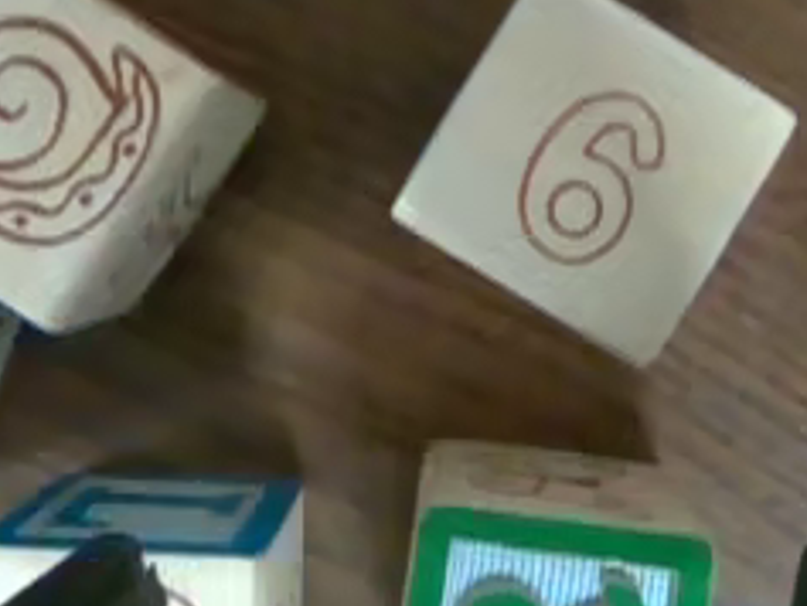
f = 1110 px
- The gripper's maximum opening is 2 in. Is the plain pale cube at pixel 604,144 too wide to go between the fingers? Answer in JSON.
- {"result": false}
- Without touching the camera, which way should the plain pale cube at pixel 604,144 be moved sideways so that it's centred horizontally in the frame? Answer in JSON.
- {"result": "left"}
